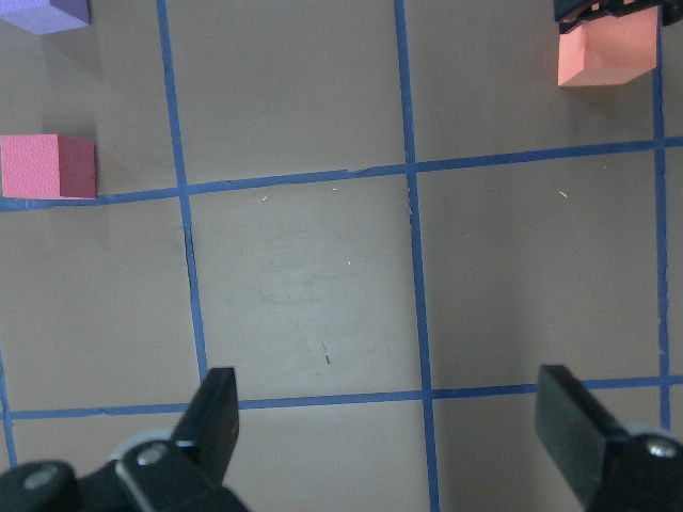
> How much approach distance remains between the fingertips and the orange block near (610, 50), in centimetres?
around 30.3 centimetres
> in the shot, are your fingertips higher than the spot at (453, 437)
yes
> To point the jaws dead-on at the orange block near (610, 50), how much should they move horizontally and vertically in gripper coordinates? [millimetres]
right by 202 millimetres, then up by 153 millimetres
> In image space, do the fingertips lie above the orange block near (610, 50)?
no
